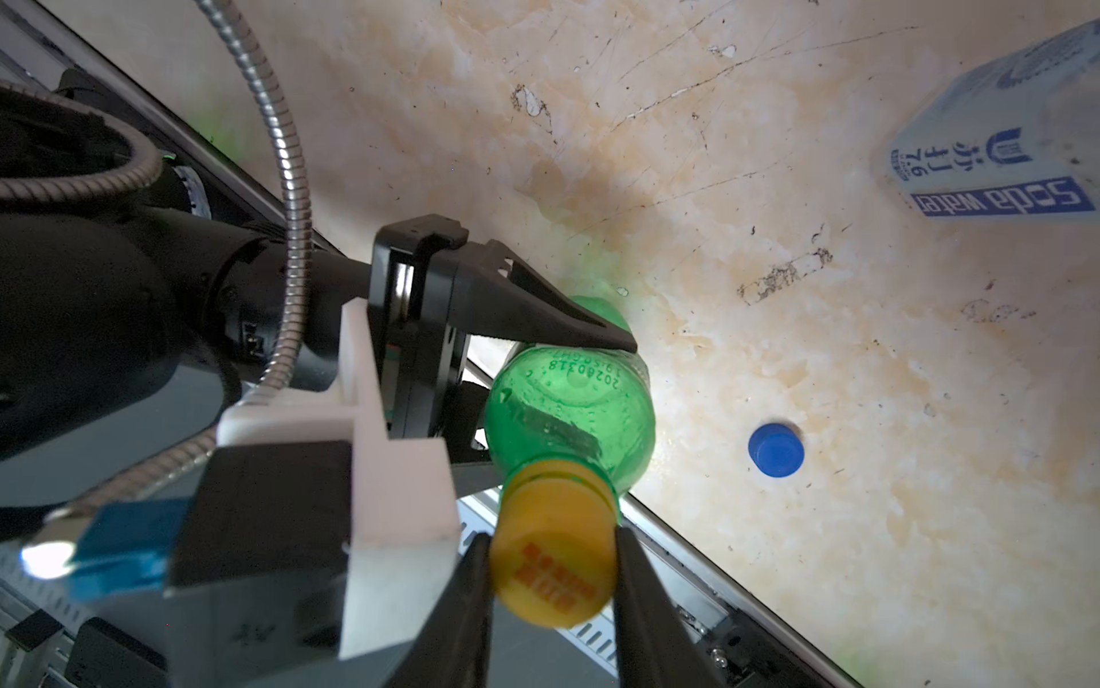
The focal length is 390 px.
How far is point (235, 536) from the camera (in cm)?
6.2
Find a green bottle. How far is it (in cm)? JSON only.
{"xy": [570, 423], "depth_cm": 12.5}
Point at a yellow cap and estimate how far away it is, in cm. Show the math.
Position in the image: (552, 550)
Opposite edges: (491, 542), (615, 544)
Apparent size = √((615 − 491)² + (544 − 542)²) = 124 px
Actual size ≈ 2.6 cm
Depth = focal length × actual size ÷ apparent size = 390 × 2.6 ÷ 124 = 8.2 cm
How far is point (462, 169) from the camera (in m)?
0.256
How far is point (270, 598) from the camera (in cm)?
6.2
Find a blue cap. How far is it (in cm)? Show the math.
Position in the image: (777, 452)
Opposite edges: (757, 465), (796, 435)
Apparent size = √((796 − 757)² + (465 − 435)²) = 49 px
Actual size ≈ 3.1 cm
Depth = focal length × actual size ÷ apparent size = 390 × 3.1 ÷ 49 = 24.7 cm
